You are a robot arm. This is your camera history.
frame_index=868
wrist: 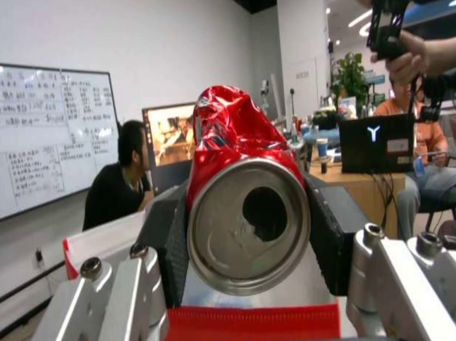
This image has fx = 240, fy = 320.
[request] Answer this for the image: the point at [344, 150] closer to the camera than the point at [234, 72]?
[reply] Yes
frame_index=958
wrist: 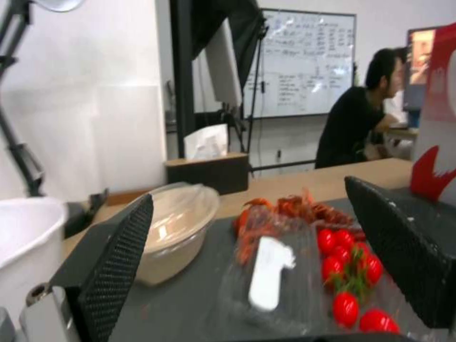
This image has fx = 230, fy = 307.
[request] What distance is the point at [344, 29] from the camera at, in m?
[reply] 2.79 m
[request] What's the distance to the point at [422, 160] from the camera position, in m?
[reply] 0.57 m
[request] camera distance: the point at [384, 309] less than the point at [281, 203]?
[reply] Yes
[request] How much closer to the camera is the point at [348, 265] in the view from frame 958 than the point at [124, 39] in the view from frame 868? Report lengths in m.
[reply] 2.65 m
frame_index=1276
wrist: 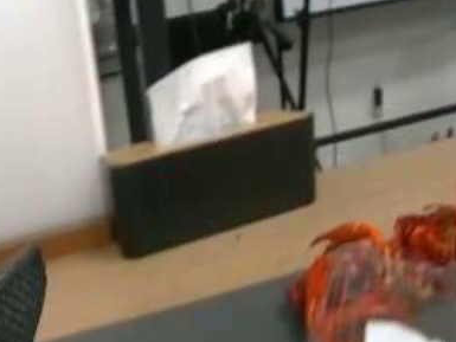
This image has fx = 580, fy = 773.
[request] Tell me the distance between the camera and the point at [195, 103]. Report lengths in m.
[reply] 0.66 m
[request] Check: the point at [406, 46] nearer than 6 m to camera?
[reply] Yes
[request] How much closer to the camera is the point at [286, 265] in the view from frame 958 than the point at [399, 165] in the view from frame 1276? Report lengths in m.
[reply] 0.41 m
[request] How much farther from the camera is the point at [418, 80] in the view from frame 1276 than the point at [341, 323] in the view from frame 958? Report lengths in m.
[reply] 2.79 m
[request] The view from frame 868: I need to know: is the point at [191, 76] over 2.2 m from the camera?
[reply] Yes
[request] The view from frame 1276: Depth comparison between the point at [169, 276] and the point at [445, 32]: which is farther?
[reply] The point at [445, 32]
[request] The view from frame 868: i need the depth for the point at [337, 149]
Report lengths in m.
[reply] 2.01 m
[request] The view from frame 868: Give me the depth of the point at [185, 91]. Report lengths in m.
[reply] 3.96 m
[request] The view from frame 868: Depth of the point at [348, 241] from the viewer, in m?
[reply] 0.08 m
